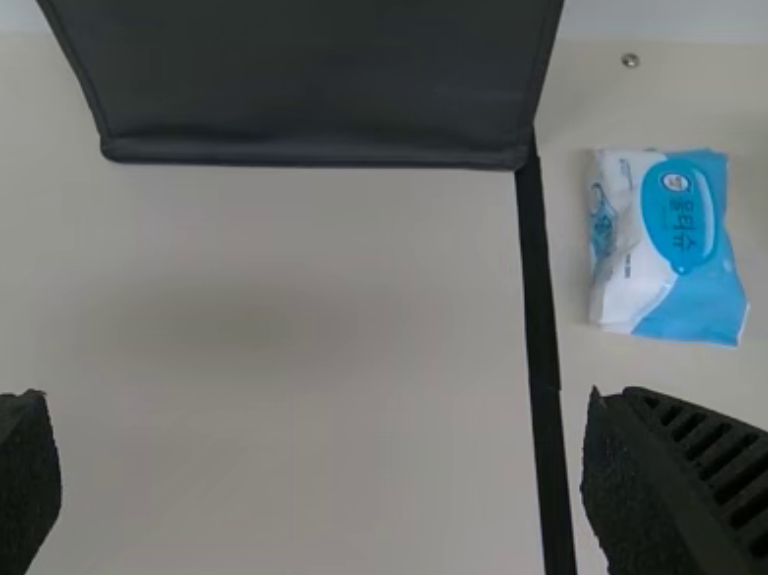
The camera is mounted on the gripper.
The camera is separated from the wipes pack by 44.7 cm.
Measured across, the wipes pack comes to 8.2 cm.
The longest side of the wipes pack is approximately 11.6 cm.
